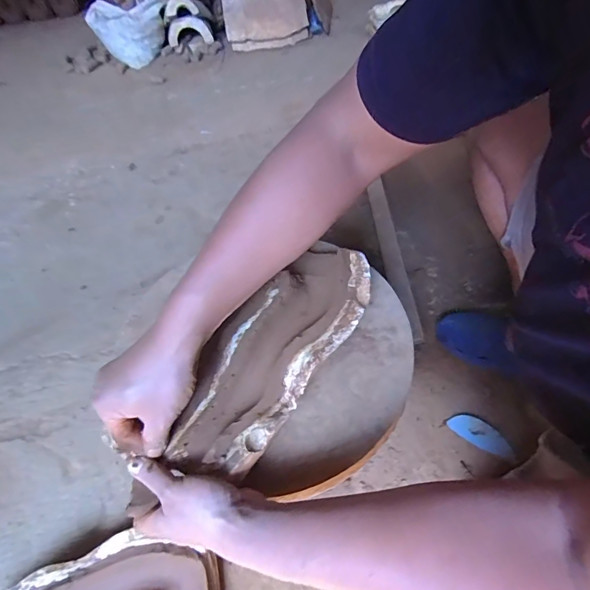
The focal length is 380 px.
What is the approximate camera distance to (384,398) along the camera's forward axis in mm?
452

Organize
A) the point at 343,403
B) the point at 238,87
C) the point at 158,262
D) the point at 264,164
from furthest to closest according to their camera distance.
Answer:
the point at 238,87 → the point at 158,262 → the point at 343,403 → the point at 264,164

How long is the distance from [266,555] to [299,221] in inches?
11.07

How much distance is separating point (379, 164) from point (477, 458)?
0.559 metres

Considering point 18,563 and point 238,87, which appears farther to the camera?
point 238,87

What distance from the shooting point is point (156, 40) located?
6.289 feet

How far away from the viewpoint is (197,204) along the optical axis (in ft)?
3.931

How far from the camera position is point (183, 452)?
0.389 m

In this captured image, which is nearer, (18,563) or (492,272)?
(18,563)

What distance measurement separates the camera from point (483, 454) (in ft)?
2.177

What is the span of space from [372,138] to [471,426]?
22.67 inches

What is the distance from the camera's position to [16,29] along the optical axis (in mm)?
2009

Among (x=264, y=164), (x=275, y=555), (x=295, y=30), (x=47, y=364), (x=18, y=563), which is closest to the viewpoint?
(x=275, y=555)

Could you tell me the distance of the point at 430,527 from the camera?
10.01 inches

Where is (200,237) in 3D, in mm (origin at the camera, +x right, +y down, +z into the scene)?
(-277, -169, 1123)

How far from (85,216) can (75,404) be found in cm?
62.2

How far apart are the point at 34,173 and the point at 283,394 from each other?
4.371ft

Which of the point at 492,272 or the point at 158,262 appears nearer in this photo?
the point at 492,272

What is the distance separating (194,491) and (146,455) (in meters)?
0.072

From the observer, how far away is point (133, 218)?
115.9cm

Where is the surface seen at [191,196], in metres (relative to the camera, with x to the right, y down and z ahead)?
(-0.330, -0.313, 1.224)

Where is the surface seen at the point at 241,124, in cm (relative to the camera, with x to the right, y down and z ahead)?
(-20.0, -64.4, 145.1)

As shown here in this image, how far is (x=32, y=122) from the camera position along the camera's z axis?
148.8 cm
